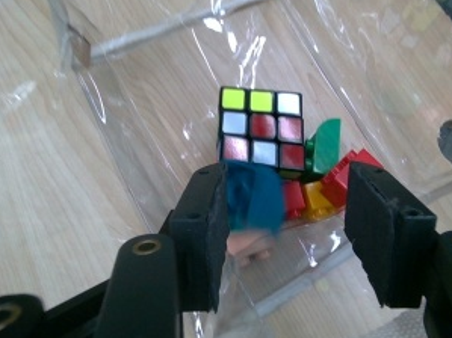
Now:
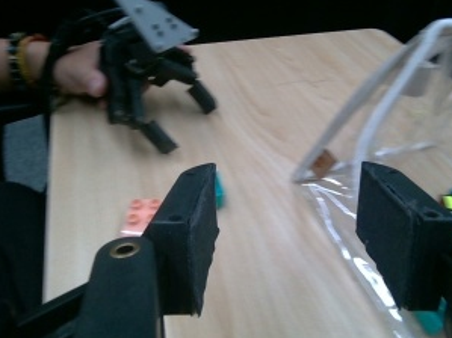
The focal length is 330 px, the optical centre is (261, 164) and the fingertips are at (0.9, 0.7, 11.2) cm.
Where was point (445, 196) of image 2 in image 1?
[224, 90]
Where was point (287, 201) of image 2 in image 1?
[58, 98]
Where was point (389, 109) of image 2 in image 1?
out of view
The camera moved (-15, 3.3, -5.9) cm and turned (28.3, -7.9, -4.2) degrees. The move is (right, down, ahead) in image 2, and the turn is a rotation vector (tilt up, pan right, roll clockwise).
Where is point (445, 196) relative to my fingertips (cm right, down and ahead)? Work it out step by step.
In image 1: (224, 90)
Lens distortion: small
Without the rotation = (224, 90) rotated by (-28.3, 7.9, 4.2) degrees = (270, 256)
Disparity in x = 270 - 445 = -175 px
Pixels from centre = 270 - 261 = 9 px
Depth = (focal length * move right - pixels from centre * move ahead) / disparity = (330 * (-15) - 9 * (-5.9)) / (-175) = (-4950 - (-53.1)) / (-175) = -4896.9 / (-175) = 28.0 cm
Right of the camera = (x - centre x) * depth / focal length = (445 - 261) * 28.0 / 330 = 15.6 cm
Down from the camera = (y - centre y) * depth / focal length = (196 - 164) * 28.0 / 330 = 2.7 cm
From the fingertips = (right, down, depth) - fingertips = (15.6, 2.7, 28.0) - (0.9, 0.7, 11.2) = (14.7, 2.0, 16.8) cm
If I closed now, would that point be between the fingertips? no
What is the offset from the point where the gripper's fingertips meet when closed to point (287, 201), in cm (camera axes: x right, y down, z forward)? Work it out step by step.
In image 1: (58, 98)
Lens distortion: small
Without the rotation = (58, 98) rotated by (-28.3, 7.9, 4.2) degrees = (113, 251)
Disparity in x = 113 - 287 = -174 px
Pixels from centre = 113 - 261 = -148 px
Depth = (focal length * move right - pixels from centre * move ahead) / disparity = (330 * (-15) - (-148) * (-5.9)) / (-174) = (-4950 - 873.2) / (-174) = -5823.2 / (-174) = 33.5 cm
Right of the camera = (x - centre x) * depth / focal length = (287 - 261) * 33.5 / 330 = 2.6 cm
Down from the camera = (y - centre y) * depth / focal length = (201 - 164) * 33.5 / 330 = 3.8 cm
From the fingertips = (right, down, depth) - fingertips = (2.6, 3.8, 33.5) - (0.9, 0.7, 11.2) = (1.7, 3.1, 22.3) cm
If I closed now, would that point be between the fingertips? no
